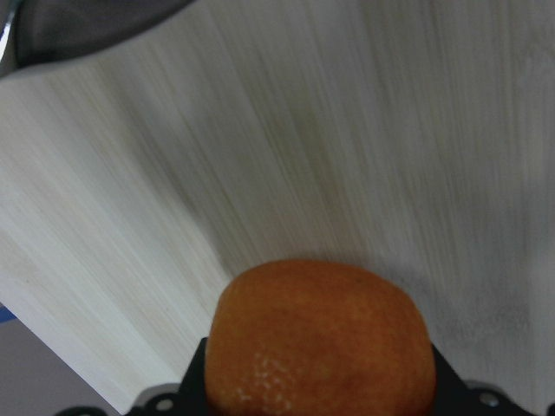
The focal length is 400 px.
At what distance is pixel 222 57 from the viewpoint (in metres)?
0.134

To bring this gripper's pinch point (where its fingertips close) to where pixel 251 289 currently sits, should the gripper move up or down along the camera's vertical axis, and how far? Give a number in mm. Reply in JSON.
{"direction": "up", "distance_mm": 33}

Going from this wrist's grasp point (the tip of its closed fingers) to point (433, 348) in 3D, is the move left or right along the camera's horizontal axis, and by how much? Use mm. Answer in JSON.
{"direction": "right", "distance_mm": 38}

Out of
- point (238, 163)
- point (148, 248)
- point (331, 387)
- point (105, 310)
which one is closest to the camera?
point (331, 387)

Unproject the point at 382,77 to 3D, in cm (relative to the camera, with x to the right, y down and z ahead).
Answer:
(3.4, -4.4, 13.5)

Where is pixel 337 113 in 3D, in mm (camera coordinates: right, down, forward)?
(20, -33, 143)

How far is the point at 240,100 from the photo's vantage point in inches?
5.57

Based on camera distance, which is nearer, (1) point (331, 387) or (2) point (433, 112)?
(1) point (331, 387)

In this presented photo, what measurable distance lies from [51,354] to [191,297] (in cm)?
10.4

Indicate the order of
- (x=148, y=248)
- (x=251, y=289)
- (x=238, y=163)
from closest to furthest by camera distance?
1. (x=251, y=289)
2. (x=238, y=163)
3. (x=148, y=248)

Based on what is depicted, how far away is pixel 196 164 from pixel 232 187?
0.017m

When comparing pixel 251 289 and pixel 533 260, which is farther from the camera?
pixel 533 260

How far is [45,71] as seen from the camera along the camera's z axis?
0.139 meters

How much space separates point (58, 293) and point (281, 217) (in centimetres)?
12.0

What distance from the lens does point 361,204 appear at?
16.3cm

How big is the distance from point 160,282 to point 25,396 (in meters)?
0.153

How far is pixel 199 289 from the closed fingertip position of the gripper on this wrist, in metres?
0.063

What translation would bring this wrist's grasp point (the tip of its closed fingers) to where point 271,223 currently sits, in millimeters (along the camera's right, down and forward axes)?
(-16, -52, 9)

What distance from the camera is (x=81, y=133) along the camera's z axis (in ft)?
0.495

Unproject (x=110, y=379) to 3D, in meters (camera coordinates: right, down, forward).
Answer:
(-0.101, 0.101, 0.236)

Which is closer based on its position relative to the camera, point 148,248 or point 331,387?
point 331,387

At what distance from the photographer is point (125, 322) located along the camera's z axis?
0.681 ft

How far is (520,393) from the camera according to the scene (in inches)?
9.20

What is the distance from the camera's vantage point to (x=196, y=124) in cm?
14.7

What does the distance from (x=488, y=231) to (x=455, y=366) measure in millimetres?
91

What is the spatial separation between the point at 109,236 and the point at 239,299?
0.272 ft

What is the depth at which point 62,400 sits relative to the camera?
0.846 ft
